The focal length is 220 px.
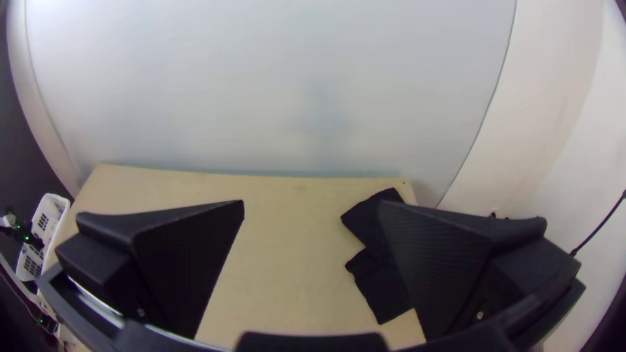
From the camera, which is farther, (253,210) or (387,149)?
(387,149)

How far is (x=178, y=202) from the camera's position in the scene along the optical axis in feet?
1.749

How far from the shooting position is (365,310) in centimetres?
34.8

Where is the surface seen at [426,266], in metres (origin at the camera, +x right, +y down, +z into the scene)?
(0.041, 0.042, 0.065)

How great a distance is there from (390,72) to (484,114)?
39.7 cm

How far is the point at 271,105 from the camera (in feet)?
1.793

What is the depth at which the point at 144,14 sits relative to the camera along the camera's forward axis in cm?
35.3

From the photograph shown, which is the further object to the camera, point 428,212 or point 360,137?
point 360,137

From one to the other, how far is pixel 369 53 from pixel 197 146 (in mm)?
547

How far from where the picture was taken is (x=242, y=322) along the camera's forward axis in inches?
12.62

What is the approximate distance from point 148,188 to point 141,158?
6.46 inches

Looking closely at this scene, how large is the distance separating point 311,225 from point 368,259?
0.511 feet

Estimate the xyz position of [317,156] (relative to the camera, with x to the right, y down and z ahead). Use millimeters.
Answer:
(12, 19, 657)

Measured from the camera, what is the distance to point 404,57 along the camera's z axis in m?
0.470

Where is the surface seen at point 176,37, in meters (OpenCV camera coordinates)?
(-0.326, -0.266, 0.410)

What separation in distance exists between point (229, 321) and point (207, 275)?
404mm

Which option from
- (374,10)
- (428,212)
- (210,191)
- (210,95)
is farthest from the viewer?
(210,191)

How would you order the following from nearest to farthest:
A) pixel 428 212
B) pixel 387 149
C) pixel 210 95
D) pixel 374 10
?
pixel 428 212 < pixel 374 10 < pixel 210 95 < pixel 387 149

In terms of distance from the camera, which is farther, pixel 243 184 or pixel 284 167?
pixel 284 167

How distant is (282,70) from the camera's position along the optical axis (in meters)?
0.488

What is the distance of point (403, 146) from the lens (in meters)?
0.649

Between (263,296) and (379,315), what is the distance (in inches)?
9.13

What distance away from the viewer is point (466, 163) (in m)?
0.712
